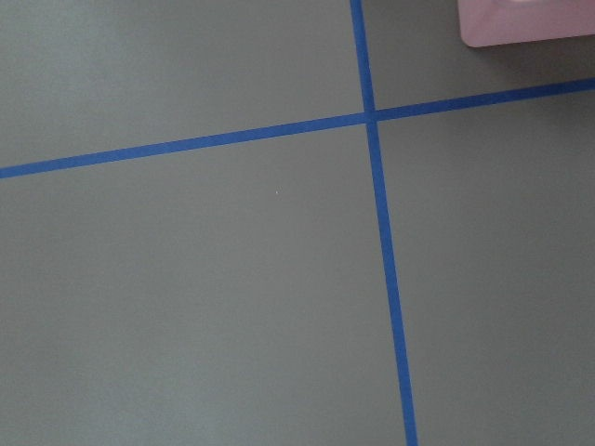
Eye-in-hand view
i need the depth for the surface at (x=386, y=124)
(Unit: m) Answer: Around 0.380 meters.
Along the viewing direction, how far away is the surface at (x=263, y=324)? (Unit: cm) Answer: Around 39.3 centimeters.
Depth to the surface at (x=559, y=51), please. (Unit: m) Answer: Around 0.368 meters.
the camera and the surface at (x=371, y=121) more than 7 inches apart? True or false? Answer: True.
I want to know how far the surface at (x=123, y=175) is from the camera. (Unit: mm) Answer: Around 398 millimeters.
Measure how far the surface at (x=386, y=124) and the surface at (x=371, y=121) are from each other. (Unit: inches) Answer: Around 0.5 inches.
